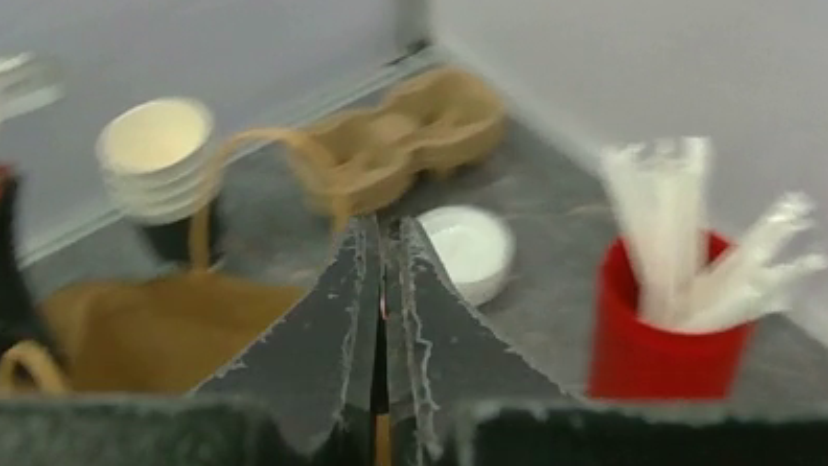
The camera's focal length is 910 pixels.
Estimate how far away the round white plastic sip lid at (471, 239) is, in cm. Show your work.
Physical span ≈ 8.8 cm
Edges: (453, 205), (499, 292)
Span in pixels = √((499 − 453)² + (292 − 205)²) = 98 px
Distance = focal length × physical span ÷ span in pixels = 910 × 8.8 ÷ 98 = 81.7 cm
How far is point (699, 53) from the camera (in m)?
0.770
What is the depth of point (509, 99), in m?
1.013
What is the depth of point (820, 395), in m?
0.705
